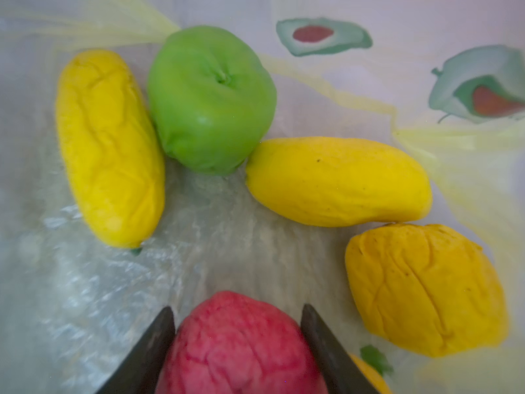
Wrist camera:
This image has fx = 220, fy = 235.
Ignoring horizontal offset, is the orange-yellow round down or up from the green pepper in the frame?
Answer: down
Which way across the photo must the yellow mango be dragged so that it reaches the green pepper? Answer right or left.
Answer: left
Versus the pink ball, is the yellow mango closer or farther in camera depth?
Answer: farther
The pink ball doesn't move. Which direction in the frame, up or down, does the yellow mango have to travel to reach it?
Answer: down
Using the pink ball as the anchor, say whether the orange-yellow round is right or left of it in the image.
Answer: right
